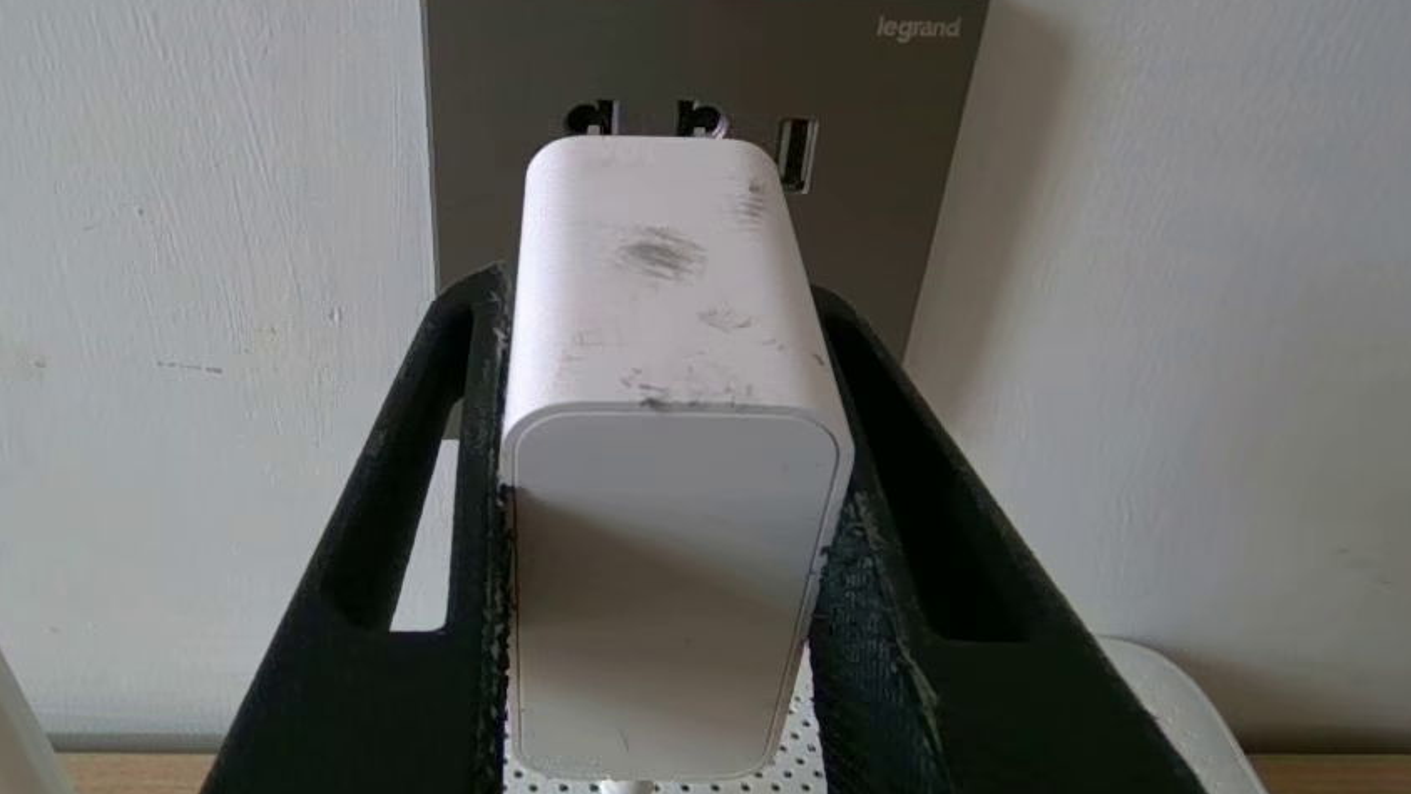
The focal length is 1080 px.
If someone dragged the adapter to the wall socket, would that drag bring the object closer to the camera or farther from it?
farther
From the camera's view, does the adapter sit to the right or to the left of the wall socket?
left
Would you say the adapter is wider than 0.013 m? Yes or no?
yes
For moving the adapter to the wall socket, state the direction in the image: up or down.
up
